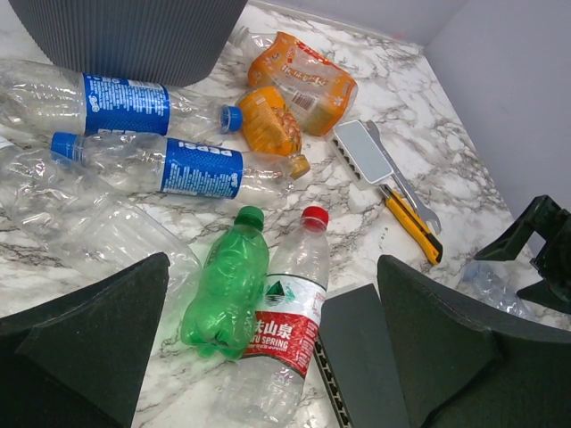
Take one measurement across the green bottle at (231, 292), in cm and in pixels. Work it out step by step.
Real span ≈ 15.5 cm
Edges: (206, 356), (263, 215)
Span in the image = √((263 - 206)² + (356 - 215)²) = 152 px
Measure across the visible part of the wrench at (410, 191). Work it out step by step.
Real span ≈ 21.8 cm
Edges: (366, 124), (439, 233)
Span in the image = √((439 - 366)² + (233 - 124)²) = 131 px
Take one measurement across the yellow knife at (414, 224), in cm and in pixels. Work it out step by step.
Real span ≈ 14.2 cm
Edges: (382, 184), (441, 259)
Span in the image = √((441 - 382)² + (259 - 184)²) = 95 px
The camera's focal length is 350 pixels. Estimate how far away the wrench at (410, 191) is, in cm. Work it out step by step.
Depth = focal length · real span / span in the image = 350 · 21.8 / 131 = 58.2 cm
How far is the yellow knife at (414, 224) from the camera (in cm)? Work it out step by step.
Depth = focal length · real span / span in the image = 350 · 14.2 / 95 = 52.3 cm
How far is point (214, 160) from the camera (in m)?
0.348
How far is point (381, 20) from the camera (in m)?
0.749
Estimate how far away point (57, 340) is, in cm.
7.7
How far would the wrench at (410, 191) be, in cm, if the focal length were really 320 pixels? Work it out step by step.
Depth = focal length · real span / span in the image = 320 · 21.8 / 131 = 53.3 cm
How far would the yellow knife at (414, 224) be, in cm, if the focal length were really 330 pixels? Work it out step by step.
Depth = focal length · real span / span in the image = 330 · 14.2 / 95 = 49.3 cm
